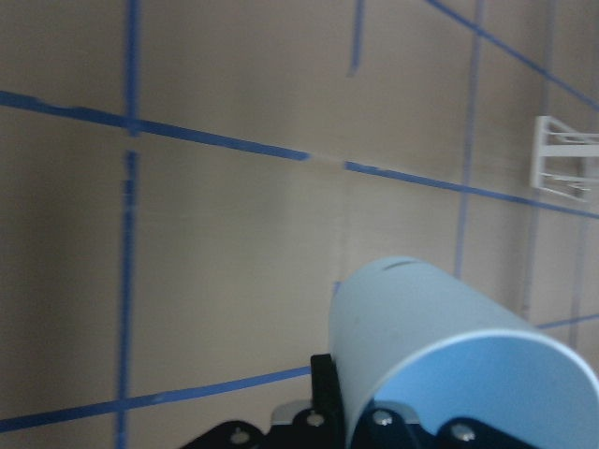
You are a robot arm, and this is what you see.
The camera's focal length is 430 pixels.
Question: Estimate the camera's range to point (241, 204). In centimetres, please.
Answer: about 48.5 centimetres

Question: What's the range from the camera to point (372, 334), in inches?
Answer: about 5.7 inches

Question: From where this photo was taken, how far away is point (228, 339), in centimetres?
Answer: about 49.0 centimetres

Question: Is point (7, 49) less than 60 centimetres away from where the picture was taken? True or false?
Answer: true

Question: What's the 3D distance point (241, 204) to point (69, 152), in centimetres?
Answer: about 18.5 centimetres

